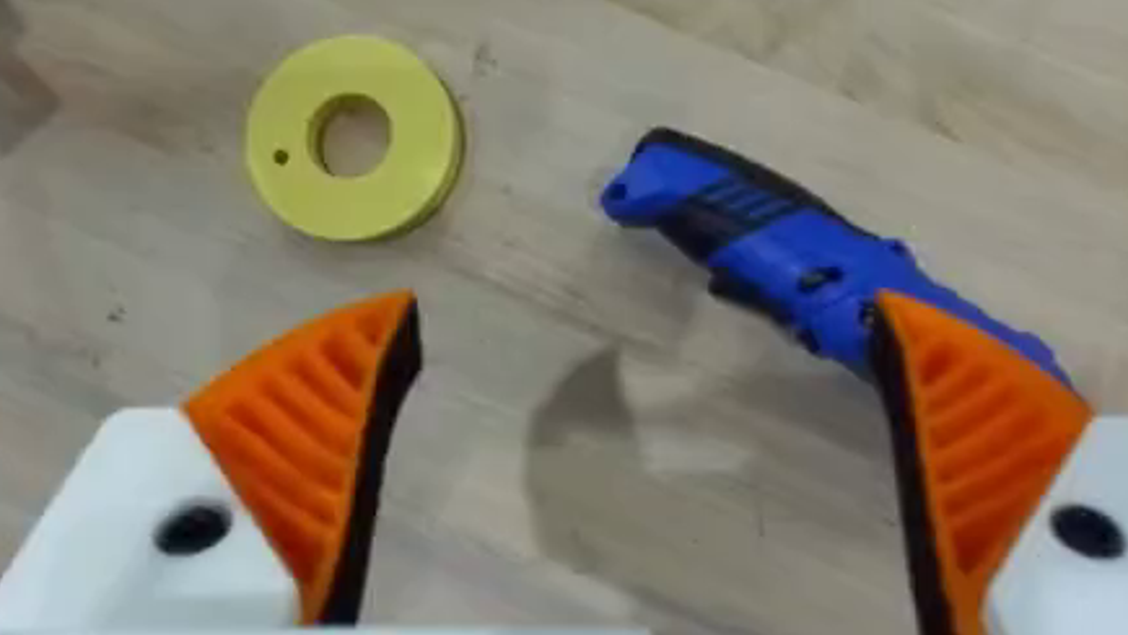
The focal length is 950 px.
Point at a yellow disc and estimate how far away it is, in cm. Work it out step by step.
Pixel: (377, 203)
Opposite edges: (247, 138), (460, 138)
Apparent span = 460 - 247 = 213 px
True span: about 9.1 cm
Depth = focal length * true span / apparent span = 950 * 9.1 / 213 = 40.6 cm
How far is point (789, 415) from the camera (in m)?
0.393
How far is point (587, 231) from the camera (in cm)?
40.7
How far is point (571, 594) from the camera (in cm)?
38.8
